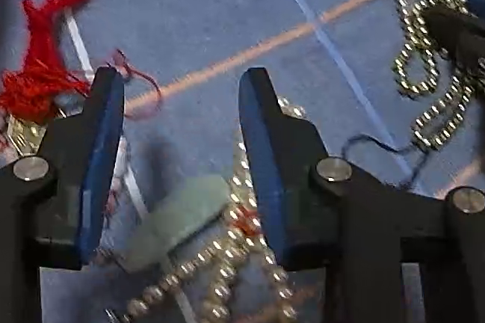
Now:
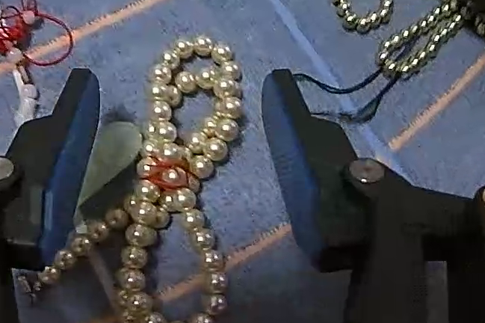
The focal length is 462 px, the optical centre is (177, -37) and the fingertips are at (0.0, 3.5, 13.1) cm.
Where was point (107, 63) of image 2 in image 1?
[195, 119]
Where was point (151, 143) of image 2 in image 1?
[236, 193]
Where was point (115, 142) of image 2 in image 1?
[203, 192]
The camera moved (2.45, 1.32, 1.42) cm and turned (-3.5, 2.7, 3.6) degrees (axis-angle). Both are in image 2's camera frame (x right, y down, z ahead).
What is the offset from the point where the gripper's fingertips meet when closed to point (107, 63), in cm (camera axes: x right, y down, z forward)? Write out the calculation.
In image 1: (195, 119)
Lens distortion: small
Without the rotation = (195, 119) rotated by (3.5, -2.7, -3.6) degrees = (182, 87)
Disparity in x = 182 - 107 = 75 px
Pixels from centre = 182 - 177 = 5 px
Depth = (focal length * move right - pixels from centre * move ahead) / disparity = (462 * 2.45 - 5 * 1.42) / 75 = (1131.9 - 7.1) / 75 = 1124.8 / 75 = 15.0 cm
Right of the camera = (x - centre x) * depth / focal length = (107 - 177) * 15.0 / 462 = -2.3 cm
Down from the camera = (y - centre y) * depth / focal length = (63 - (-37)) * 15.0 / 462 = 3.2 cm
From the fingertips = (right, down, depth) - fingertips = (-2.3, 3.2, 15.0) - (0.0, 3.5, 13.1) = (-2.3, -0.3, 1.9) cm
Between the fingers? no
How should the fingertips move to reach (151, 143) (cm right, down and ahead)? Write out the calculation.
In image 1: (236, 193)
Lens distortion: too large to triangulate
Estimated depth: about 12.5 cm
Right of the camera: about -0.7 cm
Down from the camera: about 5.1 cm
From the fingertips = (right, down, depth) - fingertips = (-0.7, 5.1, 12.5) - (0.0, 3.5, 13.1) = (-0.7, 1.6, -0.6) cm
Between the fingers? maybe
